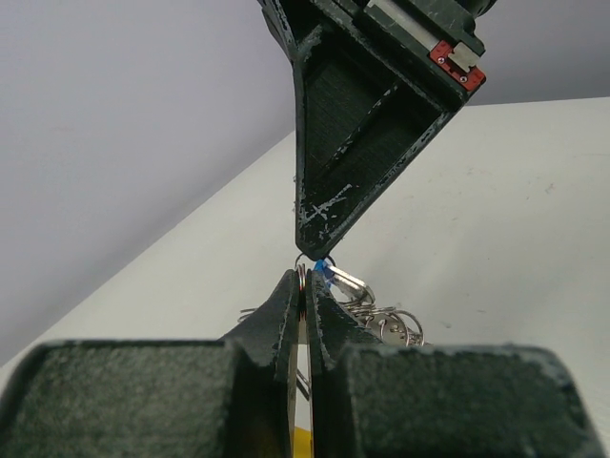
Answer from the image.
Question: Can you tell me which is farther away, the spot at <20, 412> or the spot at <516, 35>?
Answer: The spot at <516, 35>, I'd say.

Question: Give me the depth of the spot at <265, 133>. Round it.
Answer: Depth: 32 inches.

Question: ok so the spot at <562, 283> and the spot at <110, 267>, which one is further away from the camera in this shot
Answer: Probably the spot at <110, 267>.

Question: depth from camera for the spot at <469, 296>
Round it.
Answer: Estimated at 13 inches.

